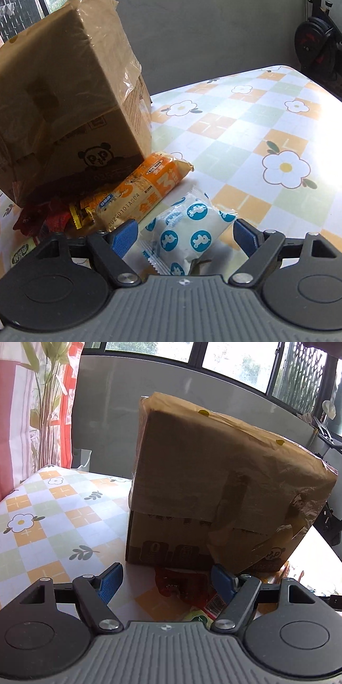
[INFO] foreground pick, the surface at (152,238) vs the orange biscuit pack at (147,189): the surface at (152,238)
[INFO] range to the surface at (270,46): 123.1 centimeters
[INFO] estimated depth of the surface at (31,161): 21.1 centimeters
[INFO] depth reading for the surface at (52,110): 17.2 centimeters
